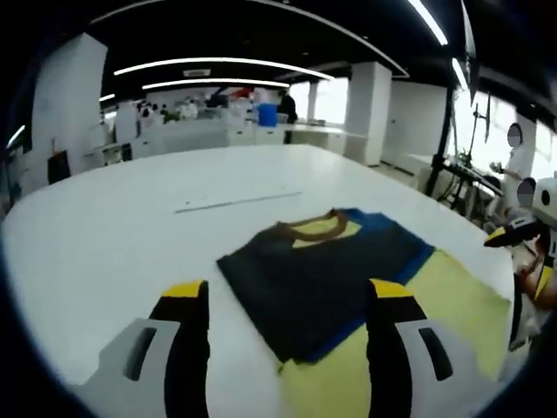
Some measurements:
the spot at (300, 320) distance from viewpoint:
158 millimeters
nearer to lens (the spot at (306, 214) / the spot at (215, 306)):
The spot at (215, 306)
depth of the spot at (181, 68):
3515 millimeters
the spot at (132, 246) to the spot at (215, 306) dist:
189 millimeters
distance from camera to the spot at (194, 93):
4582 millimeters
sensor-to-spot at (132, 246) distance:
222 millimeters
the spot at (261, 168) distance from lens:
580 millimeters
